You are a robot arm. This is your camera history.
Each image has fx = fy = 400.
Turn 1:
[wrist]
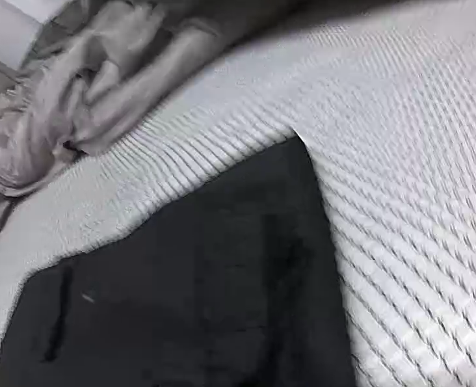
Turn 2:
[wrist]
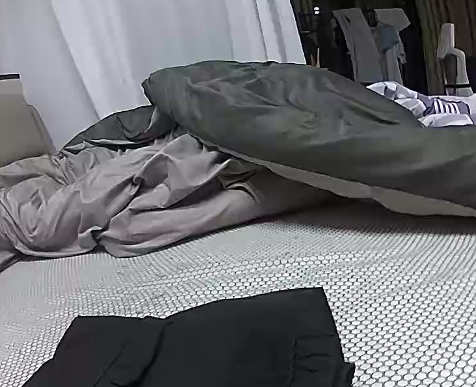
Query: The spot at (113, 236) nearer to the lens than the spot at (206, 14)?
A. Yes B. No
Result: A
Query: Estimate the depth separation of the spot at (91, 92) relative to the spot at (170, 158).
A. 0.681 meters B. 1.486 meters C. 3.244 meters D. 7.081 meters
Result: B
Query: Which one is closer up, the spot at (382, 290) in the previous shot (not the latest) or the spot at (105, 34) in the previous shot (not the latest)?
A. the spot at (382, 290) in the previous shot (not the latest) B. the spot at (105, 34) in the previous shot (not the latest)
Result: A
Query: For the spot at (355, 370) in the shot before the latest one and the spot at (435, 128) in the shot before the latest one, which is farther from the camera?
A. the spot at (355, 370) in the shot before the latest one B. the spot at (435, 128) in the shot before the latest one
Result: B
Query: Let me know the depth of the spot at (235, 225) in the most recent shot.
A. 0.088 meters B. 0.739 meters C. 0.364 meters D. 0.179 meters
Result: B
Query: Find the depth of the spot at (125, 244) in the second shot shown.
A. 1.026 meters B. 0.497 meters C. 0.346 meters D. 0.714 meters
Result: D
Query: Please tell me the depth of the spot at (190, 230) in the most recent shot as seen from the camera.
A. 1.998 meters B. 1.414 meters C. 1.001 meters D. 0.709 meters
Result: D
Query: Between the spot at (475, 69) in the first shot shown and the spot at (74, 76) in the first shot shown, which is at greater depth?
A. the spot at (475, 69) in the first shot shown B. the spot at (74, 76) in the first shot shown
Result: B
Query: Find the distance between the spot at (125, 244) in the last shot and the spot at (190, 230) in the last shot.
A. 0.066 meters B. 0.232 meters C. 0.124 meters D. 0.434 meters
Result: C
